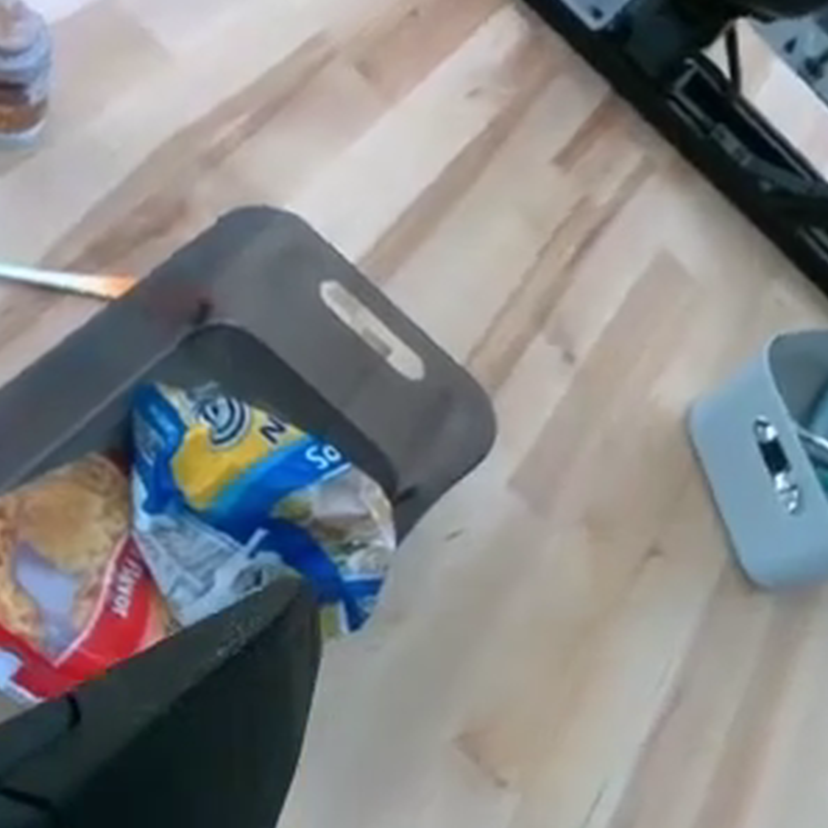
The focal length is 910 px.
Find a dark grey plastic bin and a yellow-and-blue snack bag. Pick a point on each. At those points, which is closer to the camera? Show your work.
Dark grey plastic bin: at (230, 316), depth ≈ 41.2 cm
Yellow-and-blue snack bag: at (255, 500), depth ≈ 29.1 cm
Compare the depths: 29.1 < 41.2
Closer: yellow-and-blue snack bag
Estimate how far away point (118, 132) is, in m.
0.423
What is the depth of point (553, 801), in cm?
42.2
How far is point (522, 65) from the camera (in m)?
0.579
